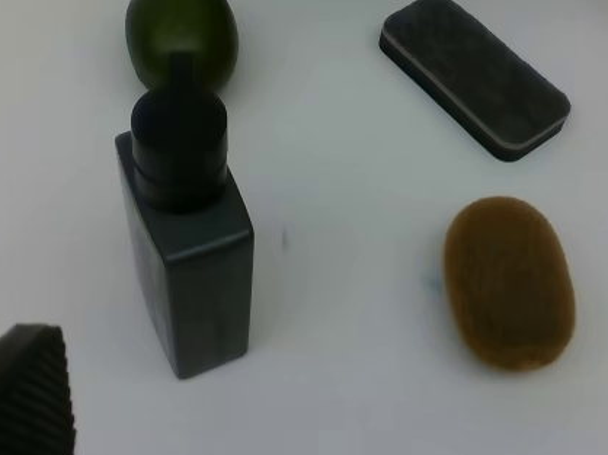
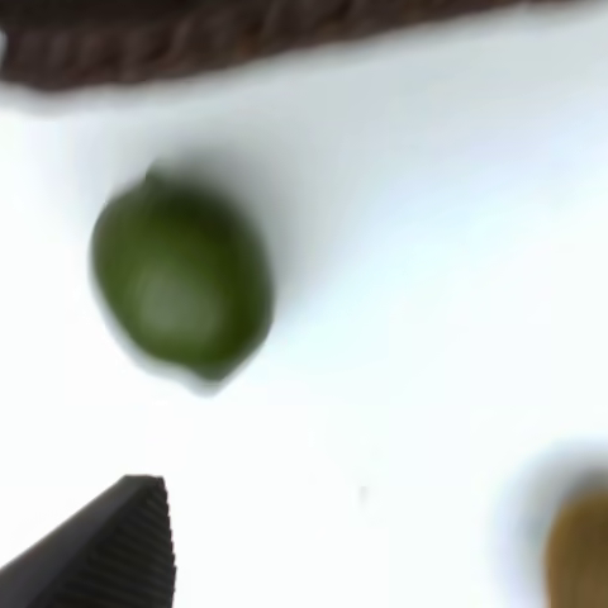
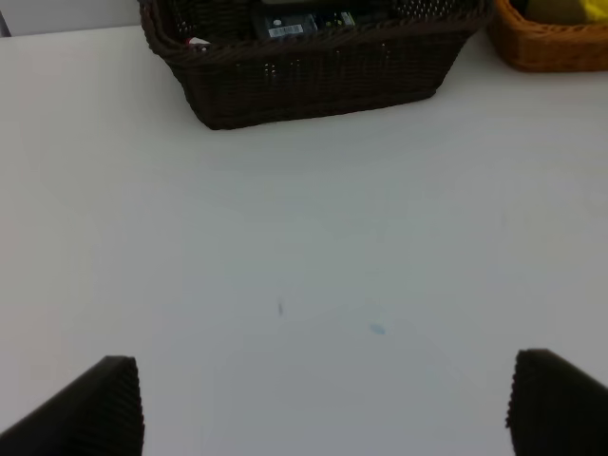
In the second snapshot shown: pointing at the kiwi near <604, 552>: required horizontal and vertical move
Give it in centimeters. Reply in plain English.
Move 8.1 cm to the right and 13.4 cm down.
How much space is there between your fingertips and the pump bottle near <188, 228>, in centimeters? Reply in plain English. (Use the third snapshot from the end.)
18.6 cm in a straight line.
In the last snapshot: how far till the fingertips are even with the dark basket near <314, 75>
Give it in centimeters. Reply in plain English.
Around 41.5 cm forward.
